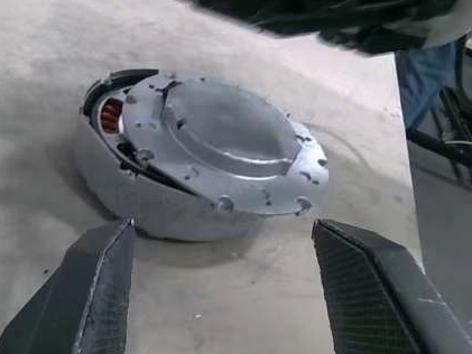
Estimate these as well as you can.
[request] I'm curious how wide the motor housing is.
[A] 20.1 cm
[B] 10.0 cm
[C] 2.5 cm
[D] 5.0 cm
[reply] B
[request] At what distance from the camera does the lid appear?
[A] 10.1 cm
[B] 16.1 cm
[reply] B
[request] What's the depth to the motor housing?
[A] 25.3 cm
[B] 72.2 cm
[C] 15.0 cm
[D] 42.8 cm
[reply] C
